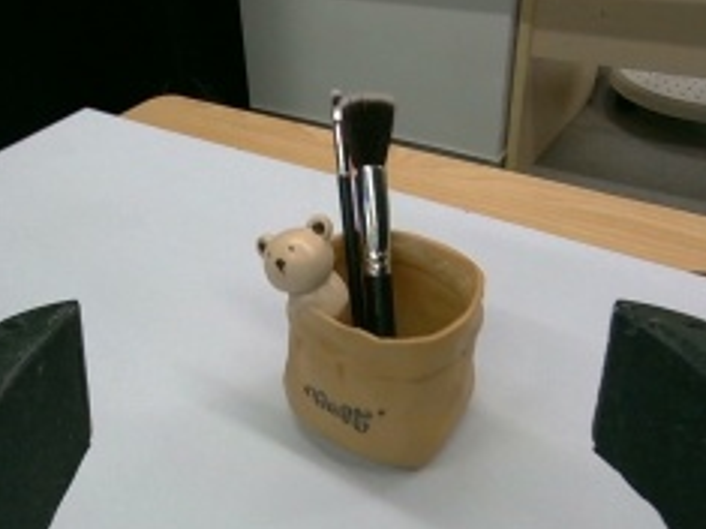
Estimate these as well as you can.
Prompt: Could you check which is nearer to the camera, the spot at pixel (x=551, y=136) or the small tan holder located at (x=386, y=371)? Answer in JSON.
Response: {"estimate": "small tan holder located at (x=386, y=371)"}

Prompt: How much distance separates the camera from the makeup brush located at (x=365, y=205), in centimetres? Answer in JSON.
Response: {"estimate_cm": 27.8}

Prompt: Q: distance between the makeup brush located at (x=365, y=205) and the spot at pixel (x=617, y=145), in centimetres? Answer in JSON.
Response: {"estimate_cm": 169.1}

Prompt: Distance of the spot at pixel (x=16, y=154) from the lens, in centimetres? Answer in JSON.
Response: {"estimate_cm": 55.1}

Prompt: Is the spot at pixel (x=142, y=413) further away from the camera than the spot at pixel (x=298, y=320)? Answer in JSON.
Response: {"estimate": true}

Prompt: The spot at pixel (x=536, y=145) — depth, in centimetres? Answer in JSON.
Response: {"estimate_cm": 171.1}

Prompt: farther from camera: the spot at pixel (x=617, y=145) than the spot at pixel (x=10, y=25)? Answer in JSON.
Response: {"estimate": true}

